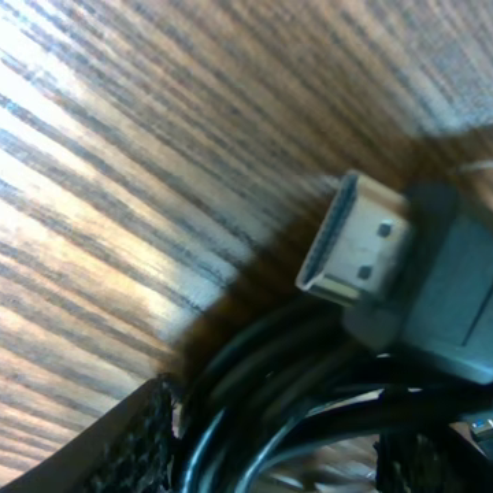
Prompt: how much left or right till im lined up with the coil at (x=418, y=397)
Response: From here, 2.4 centimeters right.

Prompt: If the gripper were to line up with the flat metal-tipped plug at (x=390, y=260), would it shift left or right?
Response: The flat metal-tipped plug at (x=390, y=260)? right.

